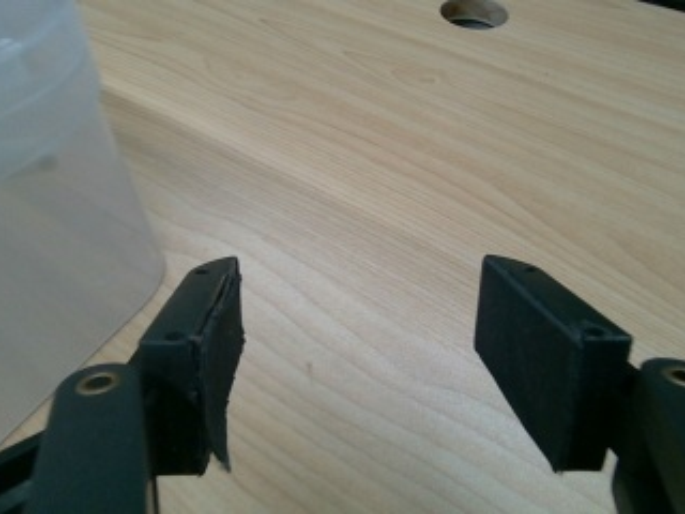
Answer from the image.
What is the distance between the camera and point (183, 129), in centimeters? Point (183, 129) lies at roughly 26.1 centimeters from the camera.
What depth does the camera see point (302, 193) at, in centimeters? Seen from the camera, point (302, 193) lies at a depth of 23.1 centimeters.
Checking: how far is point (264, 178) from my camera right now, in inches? The distance between the lens and point (264, 178) is 9.3 inches.
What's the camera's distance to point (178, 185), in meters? The camera sees point (178, 185) at a depth of 0.234 meters.
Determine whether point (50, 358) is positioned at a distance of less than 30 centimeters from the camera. Yes
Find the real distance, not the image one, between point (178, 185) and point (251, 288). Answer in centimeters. The straight-line distance between point (178, 185) and point (251, 288) is 7.6 centimeters.
